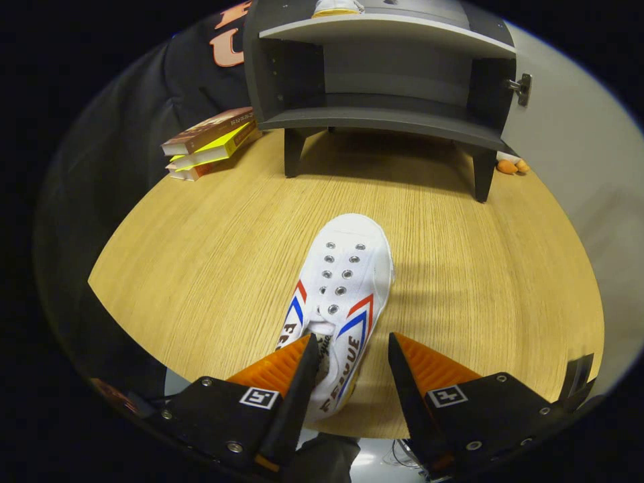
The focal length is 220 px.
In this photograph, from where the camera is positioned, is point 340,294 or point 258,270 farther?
point 258,270

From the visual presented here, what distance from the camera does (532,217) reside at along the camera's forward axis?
0.256 metres

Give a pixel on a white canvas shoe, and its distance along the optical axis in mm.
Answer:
(345, 281), 165 mm

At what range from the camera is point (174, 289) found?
25.2cm

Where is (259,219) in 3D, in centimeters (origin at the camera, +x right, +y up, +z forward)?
(-9.1, 3.6, 31.0)

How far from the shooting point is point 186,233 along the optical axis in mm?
317

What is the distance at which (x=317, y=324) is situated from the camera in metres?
0.146

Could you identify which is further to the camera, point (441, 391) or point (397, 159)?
point (397, 159)

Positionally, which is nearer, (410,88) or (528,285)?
(528,285)

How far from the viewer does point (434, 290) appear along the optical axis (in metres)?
0.208

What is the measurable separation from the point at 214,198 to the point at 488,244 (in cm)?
45.1

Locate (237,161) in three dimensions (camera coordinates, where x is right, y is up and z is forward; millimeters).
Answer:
(-200, 211, 453)

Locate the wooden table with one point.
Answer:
[469,267]

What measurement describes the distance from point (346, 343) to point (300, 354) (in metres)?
0.033

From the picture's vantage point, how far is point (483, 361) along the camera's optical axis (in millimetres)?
142

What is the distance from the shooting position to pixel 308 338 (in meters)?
0.131

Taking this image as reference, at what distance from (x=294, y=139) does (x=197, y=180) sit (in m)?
0.265

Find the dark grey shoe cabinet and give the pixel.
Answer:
(382, 74)

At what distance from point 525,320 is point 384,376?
0.609ft

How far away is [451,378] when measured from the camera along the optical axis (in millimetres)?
71
